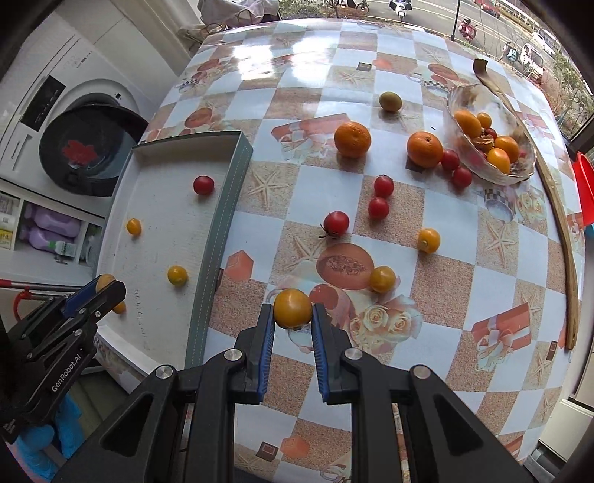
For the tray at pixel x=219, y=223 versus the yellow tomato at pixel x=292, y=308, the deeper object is the tray.
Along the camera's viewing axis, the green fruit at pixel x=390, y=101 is 0.203 metres out.
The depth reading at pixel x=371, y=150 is 0.218 metres.
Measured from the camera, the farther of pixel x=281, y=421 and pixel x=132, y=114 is pixel x=132, y=114.
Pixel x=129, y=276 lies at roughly 0.262 metres from the camera.
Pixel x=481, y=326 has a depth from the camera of 0.161 metres.
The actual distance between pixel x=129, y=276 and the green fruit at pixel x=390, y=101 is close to 0.406 metres.
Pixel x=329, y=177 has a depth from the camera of 0.223 metres.
